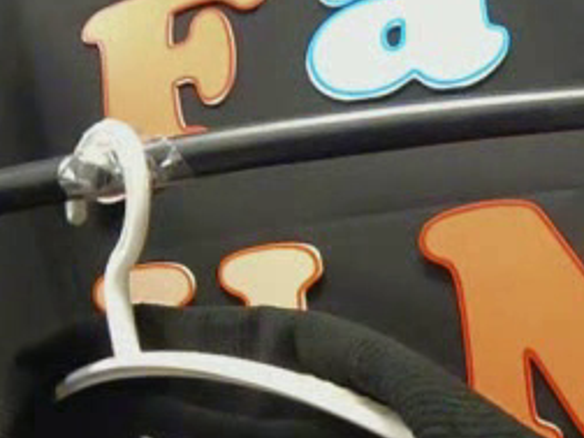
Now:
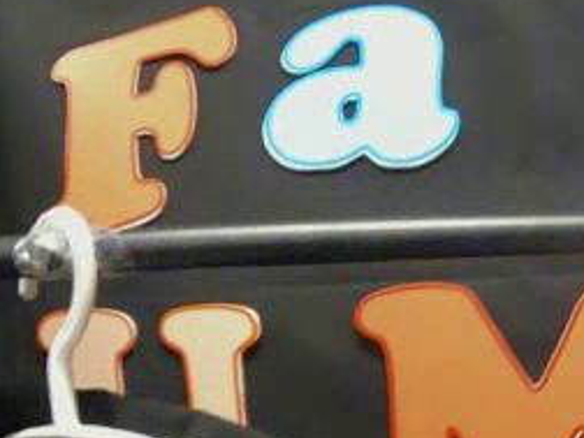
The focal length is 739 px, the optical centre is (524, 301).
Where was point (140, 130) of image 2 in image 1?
[179, 80]
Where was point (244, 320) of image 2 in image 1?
[305, 258]
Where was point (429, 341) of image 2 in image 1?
[499, 261]
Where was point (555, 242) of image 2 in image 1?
out of view
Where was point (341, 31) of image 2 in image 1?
out of view
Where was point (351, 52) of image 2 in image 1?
out of view
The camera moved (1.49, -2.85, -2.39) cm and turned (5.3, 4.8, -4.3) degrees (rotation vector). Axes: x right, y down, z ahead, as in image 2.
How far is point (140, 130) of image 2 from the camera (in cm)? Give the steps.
Same point in image 1: (179, 80)
Lens distortion: too large to triangulate
Estimated depth ~ 88.0 cm
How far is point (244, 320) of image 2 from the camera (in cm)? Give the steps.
Same point in image 1: (305, 258)
Lens distortion: too large to triangulate
Estimated depth ~ 82.8 cm
